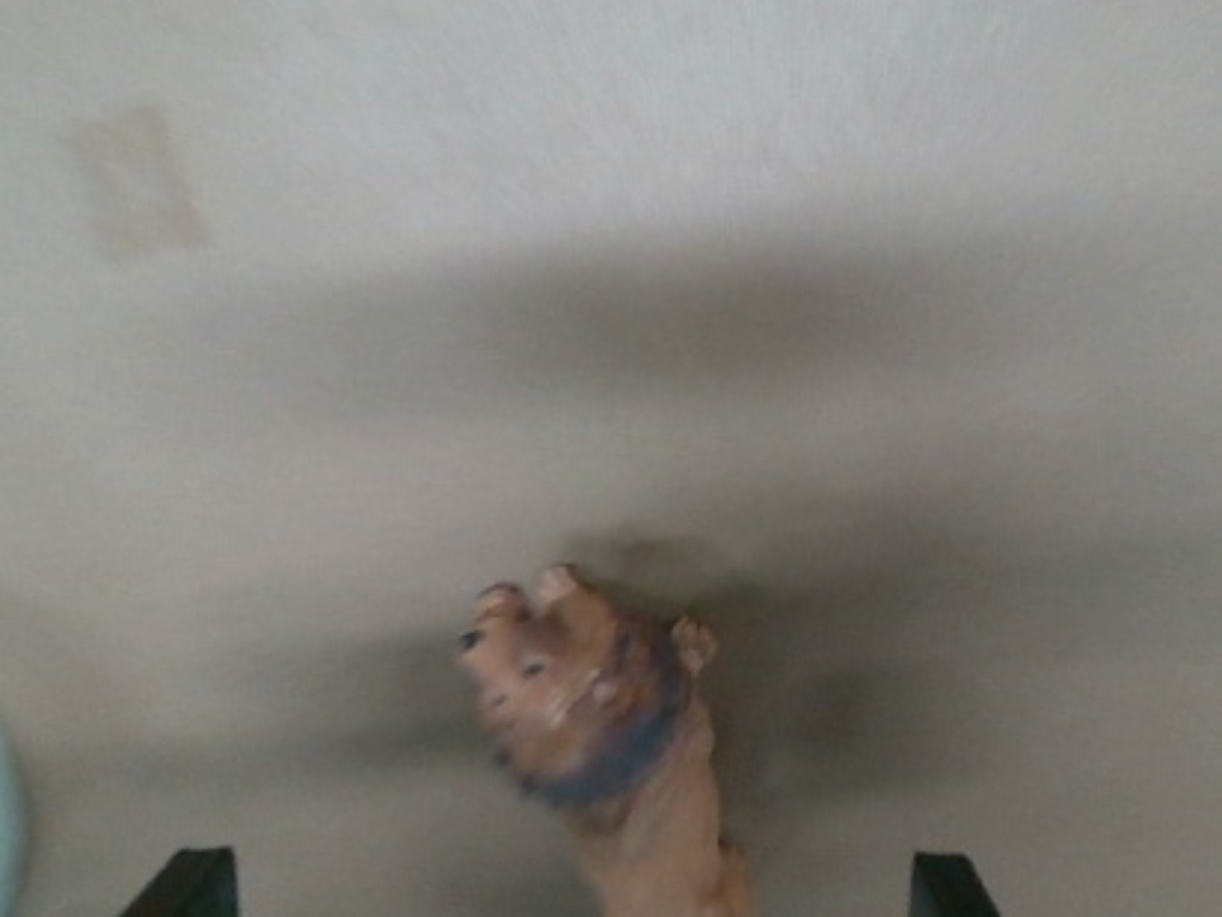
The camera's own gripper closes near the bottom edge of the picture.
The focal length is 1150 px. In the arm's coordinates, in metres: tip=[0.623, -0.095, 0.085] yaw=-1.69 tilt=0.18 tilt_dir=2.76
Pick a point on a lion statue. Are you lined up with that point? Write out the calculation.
Lion statue: pixel (615, 779)
Spot straight below the gripper: (593, 791)
Error right in the picture ≈ 0.003 m
Error up in the picture ≈ 0.000 m
Picture right, in the arm's axes = (cos(yaw), sin(yaw)) = (cos(-1.69), sin(-1.69)) = (-0.119, -0.993)
Picture up, in the arm's axes = (-sin(yaw), cos(yaw)) = (0.993, -0.119)
Move = error right × picture right + error up × picture up = 0.003 × (-0.119, -0.993) + 0.000 × (0.993, -0.119) = (0.000, -0.003) m
Goal = tip + move = (0.623, -0.095) + (0.000, -0.003) = (0.623, -0.098) m
Distance to move = √(0.000² + (-0.003)²) = 0.003 m
Lined up (within 0.02 m)? 0.003 < 0.02, so yes
